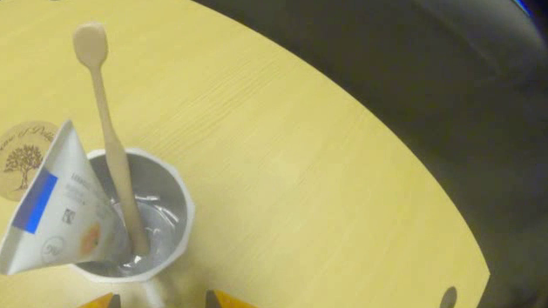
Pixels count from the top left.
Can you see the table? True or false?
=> true
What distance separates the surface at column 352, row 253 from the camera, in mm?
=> about 264 mm
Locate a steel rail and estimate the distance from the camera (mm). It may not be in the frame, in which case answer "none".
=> none
